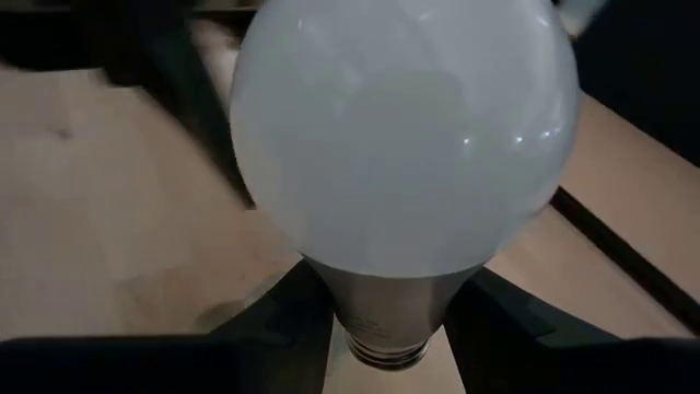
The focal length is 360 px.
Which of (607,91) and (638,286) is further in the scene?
(607,91)

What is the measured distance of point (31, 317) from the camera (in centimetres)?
17.2

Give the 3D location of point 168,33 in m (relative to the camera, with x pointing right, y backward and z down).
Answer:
(-0.060, -0.115, -0.054)

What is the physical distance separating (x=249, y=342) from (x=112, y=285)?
20.0 cm

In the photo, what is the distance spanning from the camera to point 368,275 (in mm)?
65

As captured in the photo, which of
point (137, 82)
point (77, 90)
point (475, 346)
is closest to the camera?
point (475, 346)

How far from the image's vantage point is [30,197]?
0.215 meters

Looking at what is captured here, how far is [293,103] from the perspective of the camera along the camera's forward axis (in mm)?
57

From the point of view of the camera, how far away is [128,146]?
272 mm

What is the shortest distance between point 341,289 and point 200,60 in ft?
0.314

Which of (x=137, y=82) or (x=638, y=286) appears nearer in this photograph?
(x=137, y=82)

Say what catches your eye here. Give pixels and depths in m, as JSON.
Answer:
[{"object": "white globe", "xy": [405, 142], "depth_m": 0.055}]

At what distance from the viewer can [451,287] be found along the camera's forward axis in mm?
72

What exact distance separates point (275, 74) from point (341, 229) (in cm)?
2.8

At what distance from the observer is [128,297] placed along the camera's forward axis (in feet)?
0.640

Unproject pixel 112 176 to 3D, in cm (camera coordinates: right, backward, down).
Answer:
(-16.8, -24.7, -1.6)

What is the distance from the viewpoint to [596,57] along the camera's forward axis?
112.0 centimetres

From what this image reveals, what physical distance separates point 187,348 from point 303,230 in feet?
0.104
